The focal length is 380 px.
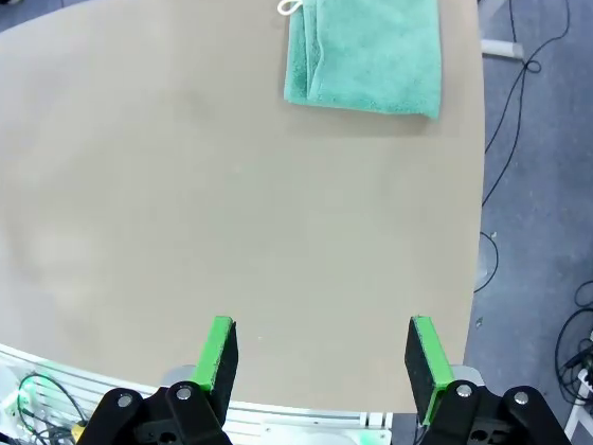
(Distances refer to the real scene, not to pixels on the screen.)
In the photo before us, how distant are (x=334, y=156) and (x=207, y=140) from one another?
16.1 cm

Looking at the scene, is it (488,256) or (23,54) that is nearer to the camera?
(23,54)

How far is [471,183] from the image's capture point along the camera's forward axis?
433 millimetres

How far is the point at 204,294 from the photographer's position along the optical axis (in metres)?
0.49

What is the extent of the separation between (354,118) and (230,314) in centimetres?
29.4

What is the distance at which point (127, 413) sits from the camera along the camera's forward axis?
0.286 feet

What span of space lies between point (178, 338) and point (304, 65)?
0.40 meters

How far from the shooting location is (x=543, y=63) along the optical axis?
1175mm

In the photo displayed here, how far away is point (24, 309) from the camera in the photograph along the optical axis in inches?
21.50

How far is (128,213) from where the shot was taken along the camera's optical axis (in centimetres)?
49.6

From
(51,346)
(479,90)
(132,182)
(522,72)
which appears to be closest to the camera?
(479,90)

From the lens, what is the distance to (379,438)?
0.61 metres

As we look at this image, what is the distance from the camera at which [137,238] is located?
49.8cm

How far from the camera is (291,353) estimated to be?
0.48m

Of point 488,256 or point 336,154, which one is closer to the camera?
point 336,154

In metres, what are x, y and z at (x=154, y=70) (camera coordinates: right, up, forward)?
(-0.195, 0.207, 0.473)

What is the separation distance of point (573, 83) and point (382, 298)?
4.485 ft

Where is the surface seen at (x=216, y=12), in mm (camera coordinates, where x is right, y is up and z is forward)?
(-109, 281, 455)

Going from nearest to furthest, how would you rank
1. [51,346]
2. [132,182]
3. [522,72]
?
[132,182] < [51,346] < [522,72]

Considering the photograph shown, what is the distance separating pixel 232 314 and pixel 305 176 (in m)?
0.20

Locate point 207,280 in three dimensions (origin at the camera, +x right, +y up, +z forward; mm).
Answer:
(-117, -75, 490)

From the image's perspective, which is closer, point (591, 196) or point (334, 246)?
point (334, 246)

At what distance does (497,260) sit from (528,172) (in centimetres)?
35.3
